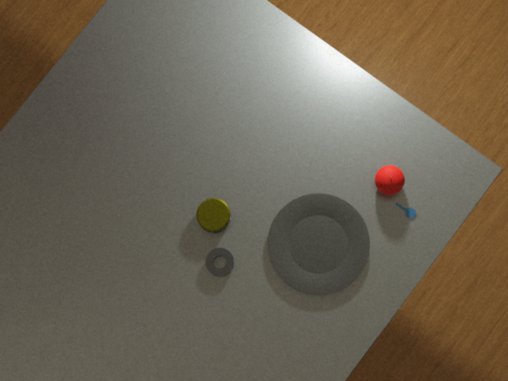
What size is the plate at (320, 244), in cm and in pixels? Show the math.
True size ≈ 25.1 cm
Opposite edges: (267, 244), (369, 244)
Apparent size = 369 − 267 = 102 px
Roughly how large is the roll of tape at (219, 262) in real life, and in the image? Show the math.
True size ≈ 7.1 cm
Opposite edges: (219, 248), (219, 276)
Apparent size = 276 − 248 = 28 px
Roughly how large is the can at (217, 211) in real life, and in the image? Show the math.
True size ≈ 8.5 cm
Opposite edges: (202, 227), (226, 203)
Apparent size = √((226 − 202)² + (227 − 203)²) = 34 px
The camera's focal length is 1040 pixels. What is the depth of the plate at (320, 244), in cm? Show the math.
Depth = focal length × true size / apparent size = 1040 × 25.1 / 102 = 255.9 cm
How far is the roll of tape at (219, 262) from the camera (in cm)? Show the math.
Depth = focal length × true size / apparent size = 1040 × 7.1 / 28 = 263.7 cm
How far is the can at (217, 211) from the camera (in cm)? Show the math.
Depth = focal length × true size / apparent size = 1040 × 8.5 / 34 = 260.0 cm
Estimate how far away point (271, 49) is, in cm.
269.0
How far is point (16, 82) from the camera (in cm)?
354.2
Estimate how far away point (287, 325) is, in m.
2.570
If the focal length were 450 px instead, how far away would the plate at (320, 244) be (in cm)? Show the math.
Depth = focal length × true size / apparent size = 450 × 25.1 / 102 = 110.7 cm
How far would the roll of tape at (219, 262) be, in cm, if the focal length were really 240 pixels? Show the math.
Depth = focal length × true size / apparent size = 240 × 7.1 / 28 = 60.9 cm
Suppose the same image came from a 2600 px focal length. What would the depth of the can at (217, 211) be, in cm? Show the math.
Depth = focal length × true size / apparent size = 2600 × 8.5 / 34 = 650.0 cm
